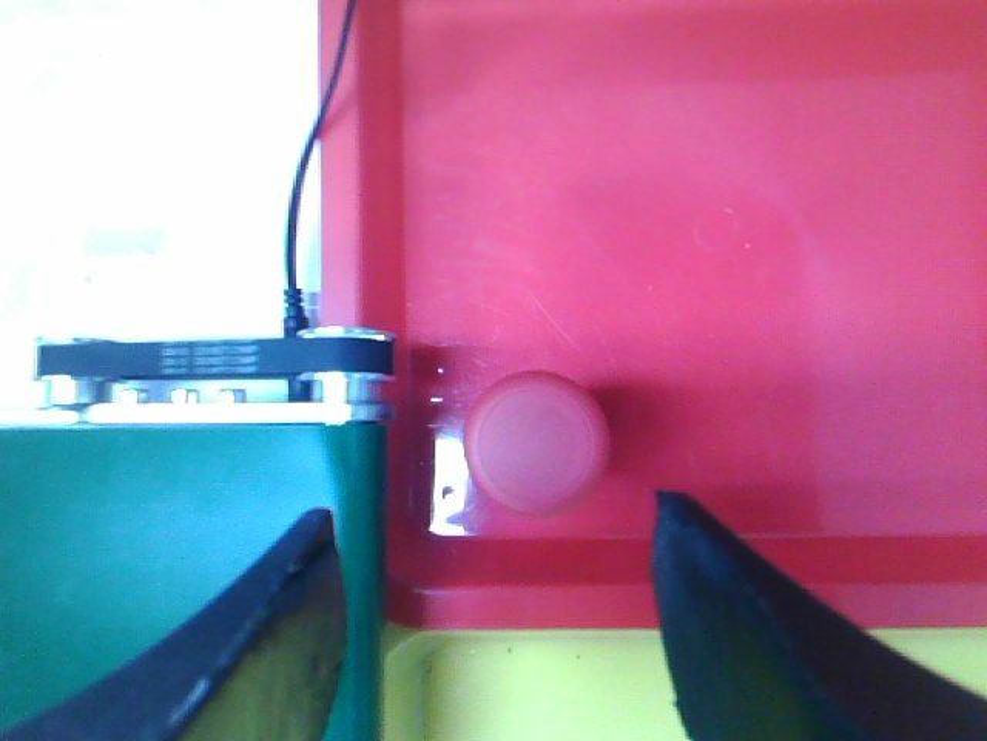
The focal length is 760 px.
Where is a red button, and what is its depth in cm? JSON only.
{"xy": [535, 442], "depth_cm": 19.4}
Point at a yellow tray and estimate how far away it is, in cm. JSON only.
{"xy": [525, 686], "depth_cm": 26.3}
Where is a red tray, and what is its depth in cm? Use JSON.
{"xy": [741, 233], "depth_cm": 27.3}
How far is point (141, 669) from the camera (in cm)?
7.4
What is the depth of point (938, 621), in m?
0.228
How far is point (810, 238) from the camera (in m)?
0.271
